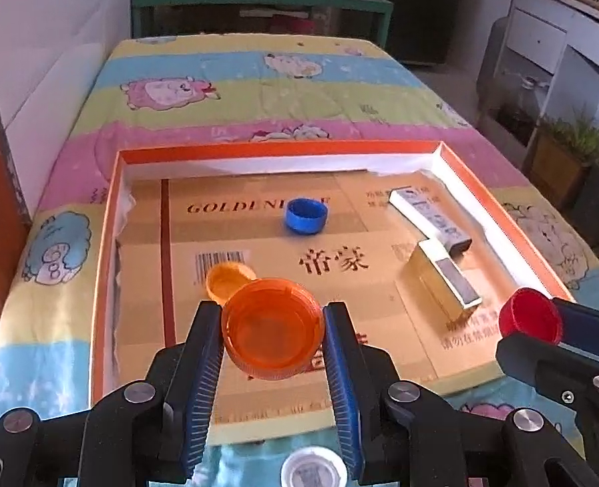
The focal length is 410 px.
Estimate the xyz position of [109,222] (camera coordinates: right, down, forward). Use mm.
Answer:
(-124, -12, 249)

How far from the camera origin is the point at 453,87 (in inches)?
83.45

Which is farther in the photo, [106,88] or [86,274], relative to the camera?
[106,88]

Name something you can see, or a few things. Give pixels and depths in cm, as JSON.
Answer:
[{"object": "orange bottle cap", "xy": [272, 327], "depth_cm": 12.3}, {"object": "orange-rimmed box lid", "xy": [276, 151], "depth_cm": 34.1}]

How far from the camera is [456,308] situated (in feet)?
0.84

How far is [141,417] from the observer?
0.07 meters

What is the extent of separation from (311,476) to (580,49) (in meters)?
1.51

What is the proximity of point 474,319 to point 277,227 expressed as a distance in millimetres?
155

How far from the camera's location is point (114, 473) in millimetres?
56

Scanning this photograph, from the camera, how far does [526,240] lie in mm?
285

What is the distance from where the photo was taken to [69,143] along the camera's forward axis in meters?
0.36

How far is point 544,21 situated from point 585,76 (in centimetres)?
26.5

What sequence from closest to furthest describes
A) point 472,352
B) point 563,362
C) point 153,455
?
point 153,455 → point 563,362 → point 472,352

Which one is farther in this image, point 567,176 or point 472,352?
point 567,176

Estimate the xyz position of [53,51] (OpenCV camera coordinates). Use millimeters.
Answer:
(-247, -189, 327)

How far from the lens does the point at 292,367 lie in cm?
11.7

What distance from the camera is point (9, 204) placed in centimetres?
24.7

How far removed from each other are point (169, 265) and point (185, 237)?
0.093 feet
